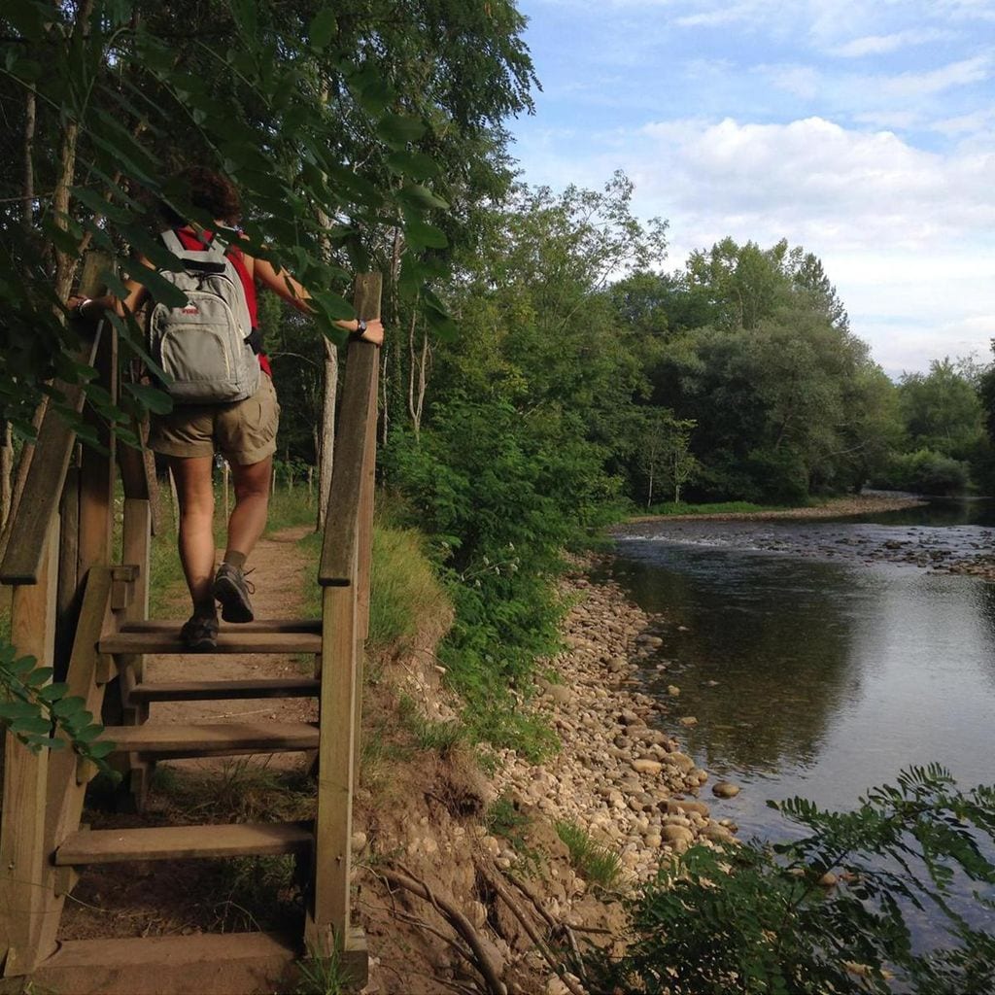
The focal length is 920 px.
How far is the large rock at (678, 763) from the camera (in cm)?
856.2
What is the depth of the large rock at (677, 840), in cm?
678.1
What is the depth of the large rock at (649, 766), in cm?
829.7
